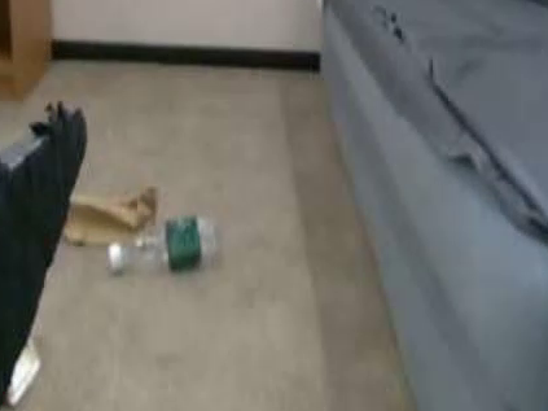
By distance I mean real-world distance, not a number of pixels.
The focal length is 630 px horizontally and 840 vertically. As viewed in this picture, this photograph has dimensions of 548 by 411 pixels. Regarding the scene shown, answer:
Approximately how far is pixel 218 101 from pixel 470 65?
97.0 centimetres

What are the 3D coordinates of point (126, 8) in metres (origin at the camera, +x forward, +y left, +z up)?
(1.906, 0.449, 0.452)

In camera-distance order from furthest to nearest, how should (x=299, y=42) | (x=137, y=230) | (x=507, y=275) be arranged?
(x=299, y=42) → (x=137, y=230) → (x=507, y=275)

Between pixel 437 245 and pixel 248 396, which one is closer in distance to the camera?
pixel 437 245

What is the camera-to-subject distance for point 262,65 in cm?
198.2

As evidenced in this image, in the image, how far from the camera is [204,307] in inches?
39.42

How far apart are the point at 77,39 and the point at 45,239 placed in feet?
6.43

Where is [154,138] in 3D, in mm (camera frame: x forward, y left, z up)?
(1514, 284, 123)

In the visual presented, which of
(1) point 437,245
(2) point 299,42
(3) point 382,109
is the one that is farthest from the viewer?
(2) point 299,42

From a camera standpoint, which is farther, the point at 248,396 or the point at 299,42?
the point at 299,42

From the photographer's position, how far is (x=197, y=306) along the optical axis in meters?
1.01

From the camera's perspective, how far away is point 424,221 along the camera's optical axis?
2.394 feet

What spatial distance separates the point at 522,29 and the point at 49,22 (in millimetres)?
1366

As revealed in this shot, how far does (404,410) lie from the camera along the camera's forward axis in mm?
859

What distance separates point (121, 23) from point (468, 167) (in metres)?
1.50

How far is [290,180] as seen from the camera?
1371mm

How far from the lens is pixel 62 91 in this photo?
1.71 m

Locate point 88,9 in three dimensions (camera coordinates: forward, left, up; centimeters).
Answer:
(190.1, 56.1, 44.7)

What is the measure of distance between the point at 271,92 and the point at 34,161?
1742mm

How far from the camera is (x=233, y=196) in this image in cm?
130.2

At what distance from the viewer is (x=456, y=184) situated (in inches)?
24.84

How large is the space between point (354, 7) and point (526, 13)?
1.092ft
